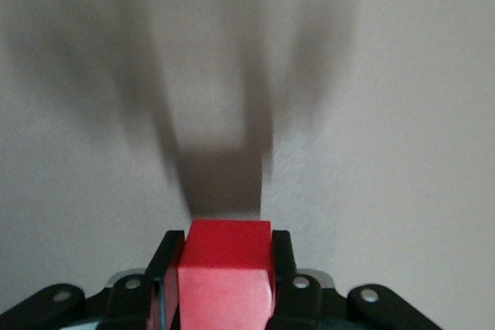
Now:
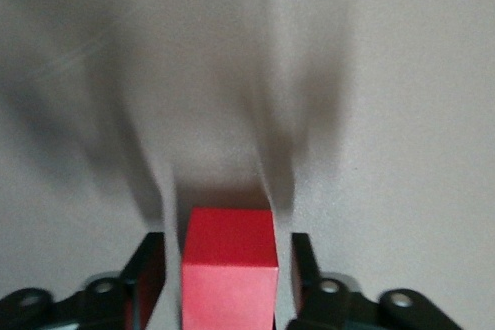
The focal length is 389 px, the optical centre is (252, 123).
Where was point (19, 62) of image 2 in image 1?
[9, 124]
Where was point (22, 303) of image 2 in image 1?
on the gripper
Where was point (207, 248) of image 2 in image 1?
moved
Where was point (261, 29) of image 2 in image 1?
[204, 112]
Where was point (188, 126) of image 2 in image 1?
[145, 179]
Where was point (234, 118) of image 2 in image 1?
[182, 175]
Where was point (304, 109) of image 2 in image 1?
[239, 172]
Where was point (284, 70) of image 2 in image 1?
[223, 143]
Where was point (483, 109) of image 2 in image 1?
[384, 180]
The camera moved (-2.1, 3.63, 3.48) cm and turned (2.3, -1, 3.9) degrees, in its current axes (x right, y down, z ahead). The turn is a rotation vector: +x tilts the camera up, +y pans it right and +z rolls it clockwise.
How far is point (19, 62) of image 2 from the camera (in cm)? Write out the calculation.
Match in image 1: (9, 124)
Lens distortion: small
Corrected for the turn = (9, 124) rotated by (-2.3, 1, -3.9) degrees = (19, 156)
Disparity in y = 156 - 62 = 94 px
Pixels from centre = 156 - 123 = 33 px
Depth = (focal length · move down - pixels from centre · move ahead) / disparity = (389 · 3.63 - 33 · 3.48) / 94 = (1412.07 - 114.84) / 94 = 1297.23 / 94 = 13.8 cm
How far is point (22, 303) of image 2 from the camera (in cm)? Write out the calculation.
Match in image 1: it moves with the camera, so can't triangulate
Estimated depth ≈ 10.5 cm
